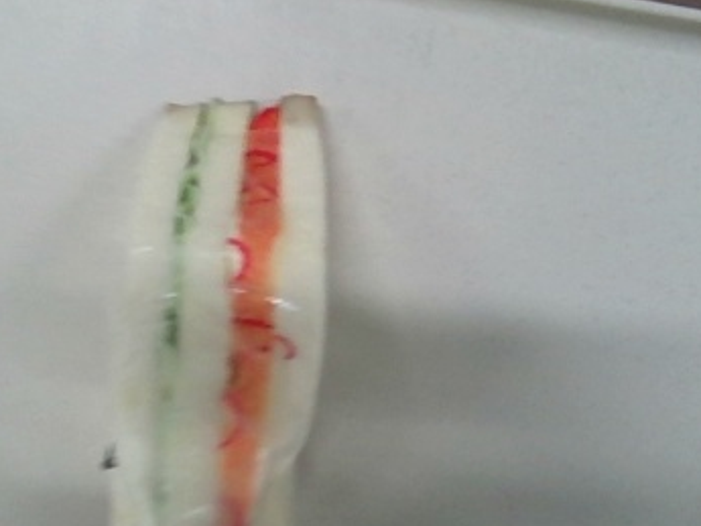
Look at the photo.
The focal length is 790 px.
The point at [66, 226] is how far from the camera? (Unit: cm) Its depth is about 24.0 cm.
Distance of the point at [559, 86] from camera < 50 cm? yes
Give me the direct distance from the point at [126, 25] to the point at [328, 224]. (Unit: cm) Straight line: 8.5 cm.
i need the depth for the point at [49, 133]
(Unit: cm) It's 23.6 cm away.
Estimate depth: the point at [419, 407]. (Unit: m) Looks like 0.261 m.
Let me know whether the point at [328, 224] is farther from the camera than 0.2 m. yes
